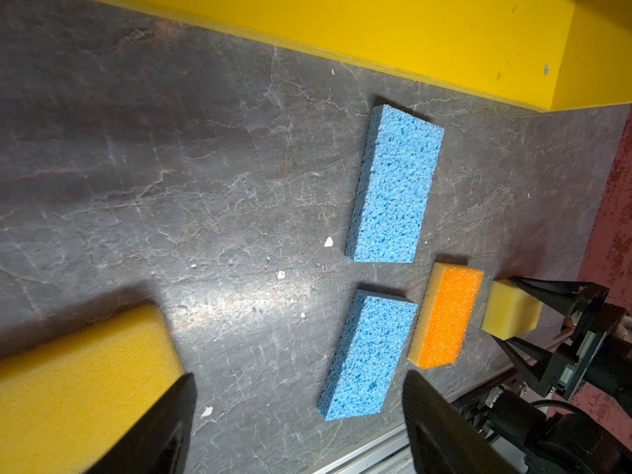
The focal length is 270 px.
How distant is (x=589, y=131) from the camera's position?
1.417ft

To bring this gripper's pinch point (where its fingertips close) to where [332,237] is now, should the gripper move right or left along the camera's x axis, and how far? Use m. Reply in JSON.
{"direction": "right", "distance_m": 0.020}

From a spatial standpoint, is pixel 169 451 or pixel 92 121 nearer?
pixel 169 451

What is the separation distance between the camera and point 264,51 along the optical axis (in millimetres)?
167

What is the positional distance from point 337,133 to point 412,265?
159 millimetres

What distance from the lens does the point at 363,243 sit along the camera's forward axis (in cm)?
23.0

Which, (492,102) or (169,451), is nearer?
(169,451)

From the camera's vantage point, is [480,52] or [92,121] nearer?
[92,121]

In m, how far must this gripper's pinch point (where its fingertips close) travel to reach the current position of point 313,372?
0.175

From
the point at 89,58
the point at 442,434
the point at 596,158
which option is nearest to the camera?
the point at 442,434

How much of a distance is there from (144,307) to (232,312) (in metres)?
0.059

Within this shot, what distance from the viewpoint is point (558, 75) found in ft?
1.071

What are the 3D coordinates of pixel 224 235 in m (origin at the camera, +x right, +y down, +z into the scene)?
(-0.064, -0.001, 0.182)

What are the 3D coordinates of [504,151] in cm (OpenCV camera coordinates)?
(22.1, -9.5, 33.0)

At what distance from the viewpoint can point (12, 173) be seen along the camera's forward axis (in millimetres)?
120

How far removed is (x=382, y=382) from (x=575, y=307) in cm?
22.8

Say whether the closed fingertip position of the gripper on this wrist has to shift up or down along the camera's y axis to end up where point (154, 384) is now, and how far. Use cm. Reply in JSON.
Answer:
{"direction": "down", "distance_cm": 3.2}

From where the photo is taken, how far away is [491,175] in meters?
0.329

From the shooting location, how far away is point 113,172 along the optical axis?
0.141 m

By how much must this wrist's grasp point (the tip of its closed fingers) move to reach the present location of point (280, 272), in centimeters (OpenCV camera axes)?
(-2.2, -2.4, 11.7)

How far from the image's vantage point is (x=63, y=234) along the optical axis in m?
0.136

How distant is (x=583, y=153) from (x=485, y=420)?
42.0 centimetres

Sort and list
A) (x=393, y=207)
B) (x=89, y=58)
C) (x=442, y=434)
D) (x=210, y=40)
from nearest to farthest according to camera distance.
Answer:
1. (x=442, y=434)
2. (x=89, y=58)
3. (x=210, y=40)
4. (x=393, y=207)

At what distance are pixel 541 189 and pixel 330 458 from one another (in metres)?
0.433

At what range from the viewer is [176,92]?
5.82 inches

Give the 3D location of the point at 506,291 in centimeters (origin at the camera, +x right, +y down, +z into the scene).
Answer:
(25.6, 6.8, 37.8)

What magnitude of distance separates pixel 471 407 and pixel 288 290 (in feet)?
1.288
